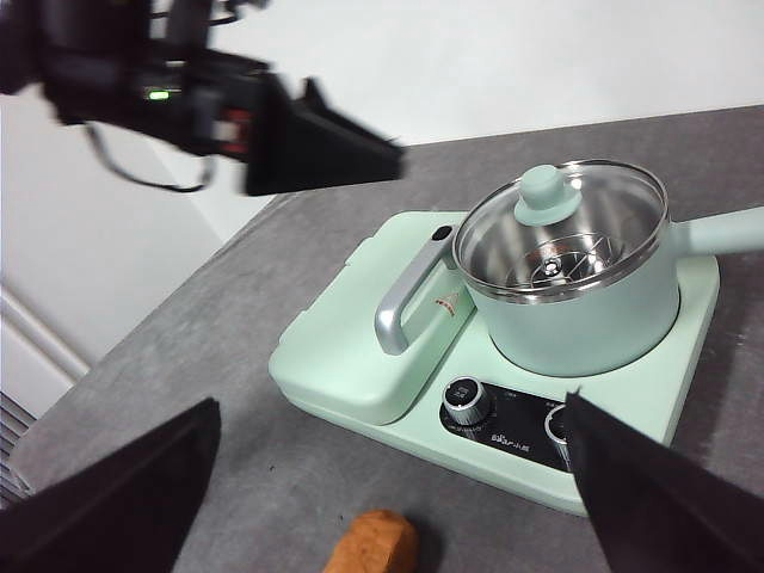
Q1. Swinging the camera right or left: which one points it more at the lid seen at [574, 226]?
A1. Right.

Q2. If the protruding handle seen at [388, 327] tows the lid behind it, which way is the pair heading in the image, right or left?
A2. Left.

Q3. With y measured downward from the top of the image, whose center has the higher y number, the protruding handle or the lid?
A3. The protruding handle.

Q4. Sorting by position in the frame with the highest in the image listed first, which of the lid or the protruding handle comes first?
A4. The lid.

